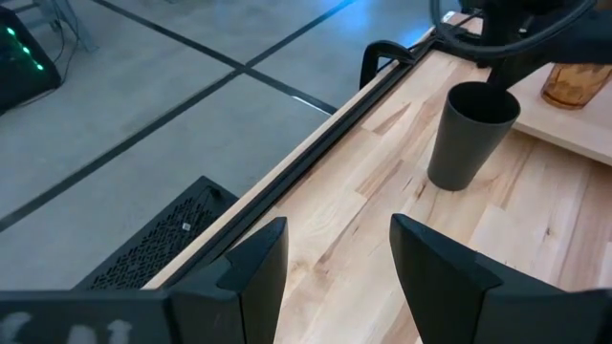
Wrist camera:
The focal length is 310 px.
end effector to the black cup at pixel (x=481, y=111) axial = 11.6 inches
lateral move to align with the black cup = right 8.1 inches
